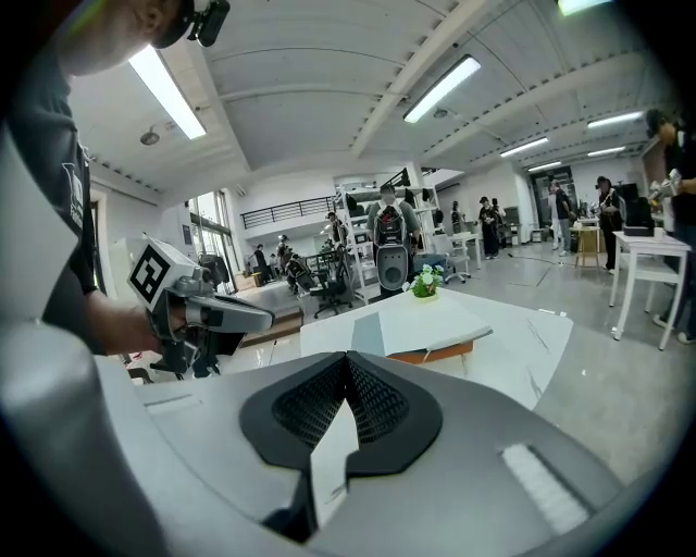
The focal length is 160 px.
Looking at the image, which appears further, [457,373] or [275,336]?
[275,336]

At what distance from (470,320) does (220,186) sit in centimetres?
355.5

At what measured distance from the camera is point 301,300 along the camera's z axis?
290.9 centimetres

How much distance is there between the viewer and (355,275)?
298.9cm

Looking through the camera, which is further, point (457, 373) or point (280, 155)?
point (280, 155)

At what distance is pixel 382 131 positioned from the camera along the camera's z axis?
92.20 inches

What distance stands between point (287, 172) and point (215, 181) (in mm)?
1294

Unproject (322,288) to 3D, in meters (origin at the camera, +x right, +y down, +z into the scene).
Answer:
(-0.412, 0.251, 2.575)

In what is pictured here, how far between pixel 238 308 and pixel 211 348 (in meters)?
0.112

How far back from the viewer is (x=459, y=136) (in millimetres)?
2351

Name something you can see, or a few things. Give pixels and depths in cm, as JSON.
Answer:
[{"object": "notebook", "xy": [419, 326], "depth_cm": 35.2}]

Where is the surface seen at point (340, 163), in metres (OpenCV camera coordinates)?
(-0.143, -2.109, 2.820)

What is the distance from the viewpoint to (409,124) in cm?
219.0

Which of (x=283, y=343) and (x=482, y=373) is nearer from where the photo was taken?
(x=482, y=373)

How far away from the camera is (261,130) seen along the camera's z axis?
165.7 centimetres

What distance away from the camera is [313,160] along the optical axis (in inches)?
103.88

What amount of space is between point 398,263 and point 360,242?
1.201 m

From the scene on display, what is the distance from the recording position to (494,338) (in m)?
0.330
